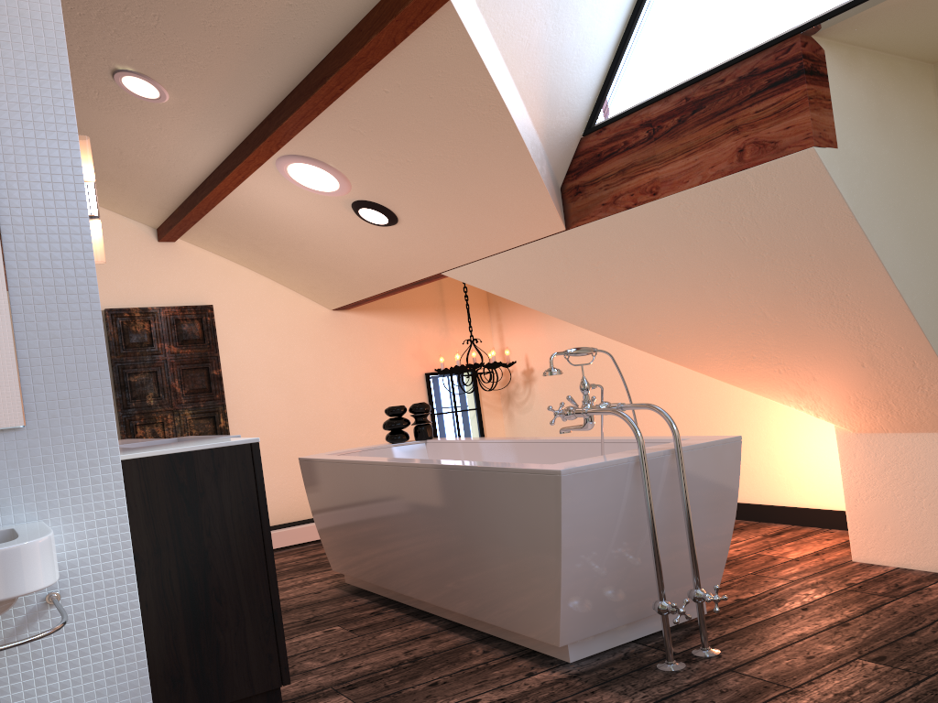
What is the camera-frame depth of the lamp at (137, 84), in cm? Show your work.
Opposite edges: (114, 73), (168, 98)
Real size across the view ~ 24.6 cm
Size in pixels = sqrt((168 - 114)**2 + (98 - 73)**2) = 60 px
Focal length ~ 810 px
Distance = focal length * real size / size in pixels = 810 * 24.6 / 60 = 332.1 cm
